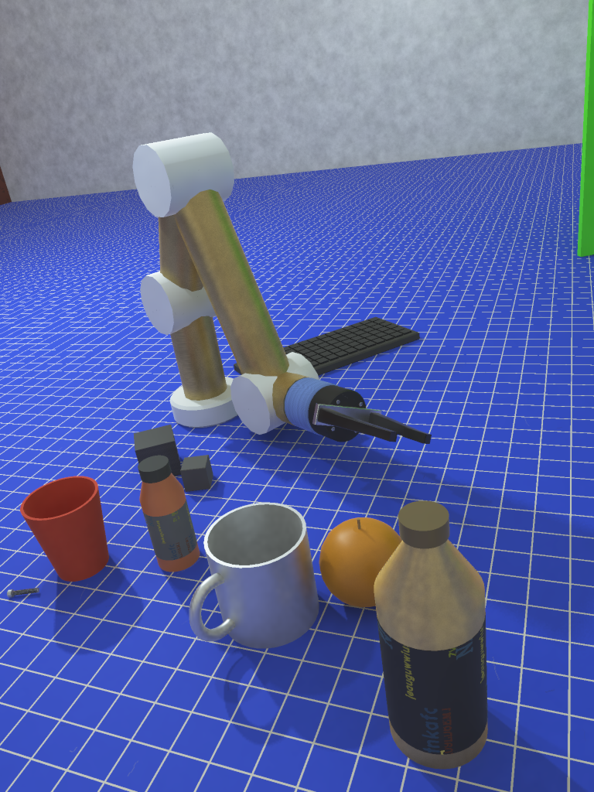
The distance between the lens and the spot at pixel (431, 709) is forty-one centimetres.
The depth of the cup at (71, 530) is sixty-three centimetres.
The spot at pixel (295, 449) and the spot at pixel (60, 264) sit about one hundred sixty-five centimetres from each other.
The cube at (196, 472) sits seventy-eight centimetres from the camera.
